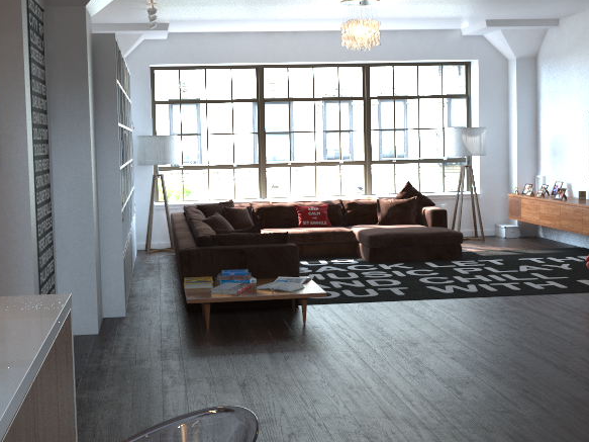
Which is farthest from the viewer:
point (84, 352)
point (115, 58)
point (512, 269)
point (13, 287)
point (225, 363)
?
point (512, 269)

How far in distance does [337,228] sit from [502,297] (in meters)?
3.53

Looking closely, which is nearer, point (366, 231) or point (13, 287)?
point (13, 287)

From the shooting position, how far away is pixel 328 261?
10.8 metres

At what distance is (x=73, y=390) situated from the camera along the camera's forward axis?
3719 millimetres

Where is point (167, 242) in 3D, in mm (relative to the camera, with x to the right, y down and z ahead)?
(-1783, 296, 12503)

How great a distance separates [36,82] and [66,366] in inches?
121

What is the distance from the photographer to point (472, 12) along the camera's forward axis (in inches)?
439

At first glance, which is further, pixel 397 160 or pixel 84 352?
pixel 397 160

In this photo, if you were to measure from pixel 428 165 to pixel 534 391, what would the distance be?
330 inches

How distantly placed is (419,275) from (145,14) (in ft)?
14.4

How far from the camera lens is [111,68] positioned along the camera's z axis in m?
7.48

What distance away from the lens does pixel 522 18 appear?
39.0 feet

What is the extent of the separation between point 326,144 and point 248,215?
224 cm

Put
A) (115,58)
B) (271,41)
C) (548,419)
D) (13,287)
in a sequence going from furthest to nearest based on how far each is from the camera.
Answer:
(271,41), (115,58), (13,287), (548,419)

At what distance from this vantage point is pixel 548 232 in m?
12.7

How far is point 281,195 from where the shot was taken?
13087mm

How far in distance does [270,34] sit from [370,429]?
8708mm

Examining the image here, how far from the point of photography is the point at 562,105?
12.1m

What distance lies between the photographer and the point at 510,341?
649 cm

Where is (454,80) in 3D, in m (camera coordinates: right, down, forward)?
(2.37, -2.09, 13.33)

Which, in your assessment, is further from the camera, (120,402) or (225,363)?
(225,363)

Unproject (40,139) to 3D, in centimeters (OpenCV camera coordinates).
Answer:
(-176, -57, 615)
